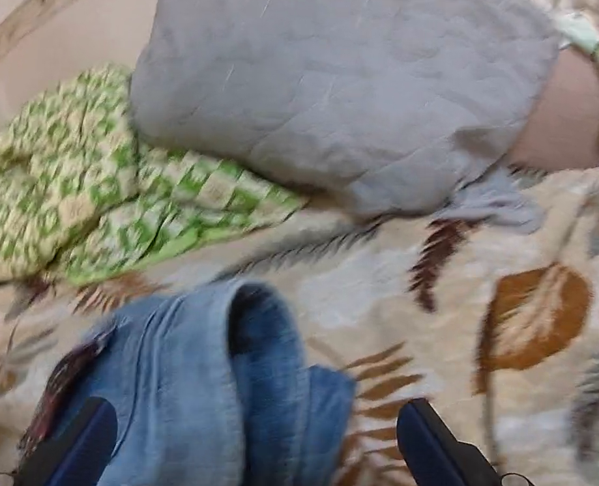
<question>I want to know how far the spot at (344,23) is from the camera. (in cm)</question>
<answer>42 cm</answer>
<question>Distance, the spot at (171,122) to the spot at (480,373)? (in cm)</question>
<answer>48 cm</answer>
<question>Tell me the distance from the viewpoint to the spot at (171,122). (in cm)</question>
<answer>52 cm</answer>
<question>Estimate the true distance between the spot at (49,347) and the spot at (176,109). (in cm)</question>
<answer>35 cm</answer>
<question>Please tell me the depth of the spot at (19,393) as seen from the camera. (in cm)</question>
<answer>32 cm</answer>
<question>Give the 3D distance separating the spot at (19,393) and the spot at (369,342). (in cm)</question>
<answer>35 cm</answer>
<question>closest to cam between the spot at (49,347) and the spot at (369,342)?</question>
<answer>the spot at (369,342)</answer>
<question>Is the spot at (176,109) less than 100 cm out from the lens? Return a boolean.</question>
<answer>true</answer>
